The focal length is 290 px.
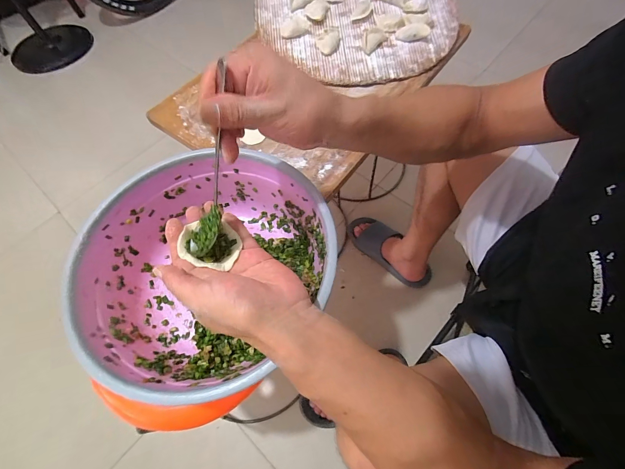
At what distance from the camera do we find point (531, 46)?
4.521ft

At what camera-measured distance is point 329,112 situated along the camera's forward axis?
0.25 metres

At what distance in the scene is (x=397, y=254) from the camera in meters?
0.79

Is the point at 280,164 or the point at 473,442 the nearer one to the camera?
the point at 473,442

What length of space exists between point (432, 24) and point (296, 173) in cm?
49.5

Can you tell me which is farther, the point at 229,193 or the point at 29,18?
the point at 29,18

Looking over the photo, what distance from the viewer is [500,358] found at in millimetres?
418

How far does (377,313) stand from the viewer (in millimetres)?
817

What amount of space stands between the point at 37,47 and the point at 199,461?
2038 mm

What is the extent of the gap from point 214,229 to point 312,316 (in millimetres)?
116

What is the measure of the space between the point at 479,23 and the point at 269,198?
1924mm

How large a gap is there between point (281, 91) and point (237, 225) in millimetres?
134

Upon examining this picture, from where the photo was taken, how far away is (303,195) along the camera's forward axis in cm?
37.5

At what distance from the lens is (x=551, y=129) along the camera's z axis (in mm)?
301

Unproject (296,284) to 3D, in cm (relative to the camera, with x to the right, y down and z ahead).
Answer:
(-1.4, 4.5, 26.2)

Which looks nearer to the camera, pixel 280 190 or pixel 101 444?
pixel 280 190

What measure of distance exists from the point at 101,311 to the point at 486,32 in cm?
212.7

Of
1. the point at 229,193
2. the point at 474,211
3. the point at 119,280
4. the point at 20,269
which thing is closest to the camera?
the point at 119,280

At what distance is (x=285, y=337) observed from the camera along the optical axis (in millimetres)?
223

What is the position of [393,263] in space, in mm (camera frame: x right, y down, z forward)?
(229, 82, 816)

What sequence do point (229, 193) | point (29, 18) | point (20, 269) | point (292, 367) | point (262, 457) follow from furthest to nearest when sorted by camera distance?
1. point (29, 18)
2. point (20, 269)
3. point (262, 457)
4. point (229, 193)
5. point (292, 367)

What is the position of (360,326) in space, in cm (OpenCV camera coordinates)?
(13.1, 25.2, 79.9)

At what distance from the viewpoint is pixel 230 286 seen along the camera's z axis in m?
0.23
